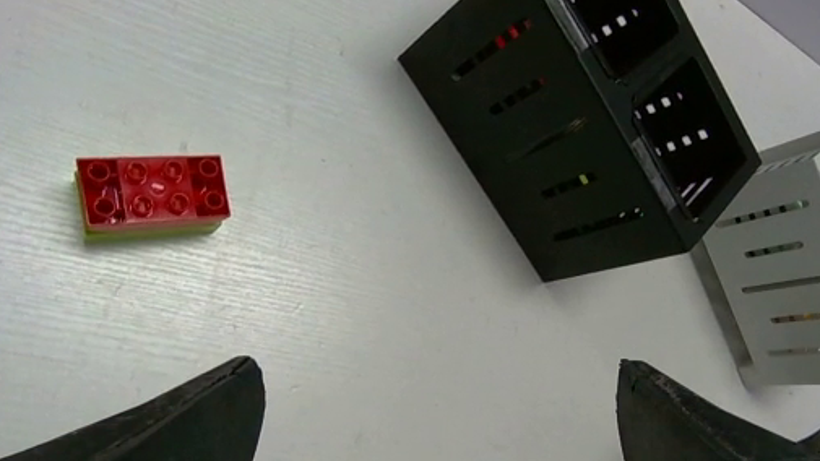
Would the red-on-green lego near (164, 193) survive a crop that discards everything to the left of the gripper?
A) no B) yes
A) no

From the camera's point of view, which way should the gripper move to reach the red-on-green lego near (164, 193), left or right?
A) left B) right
A) left

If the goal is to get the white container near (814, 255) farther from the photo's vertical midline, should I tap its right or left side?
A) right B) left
B) left

